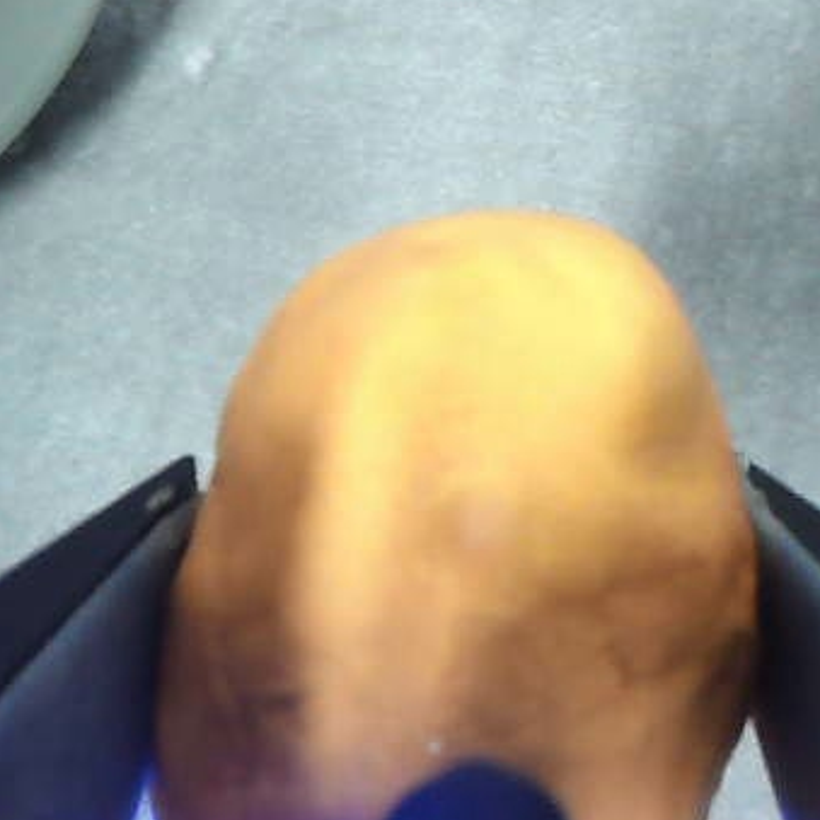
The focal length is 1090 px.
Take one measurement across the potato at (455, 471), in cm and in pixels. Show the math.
Physical span ~ 5.2 cm
Edges: (455, 216), (455, 760)
Apparent span = 760 - 216 = 544 px
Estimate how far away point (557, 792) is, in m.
0.088
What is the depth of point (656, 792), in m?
0.093
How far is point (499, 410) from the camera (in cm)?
9.4
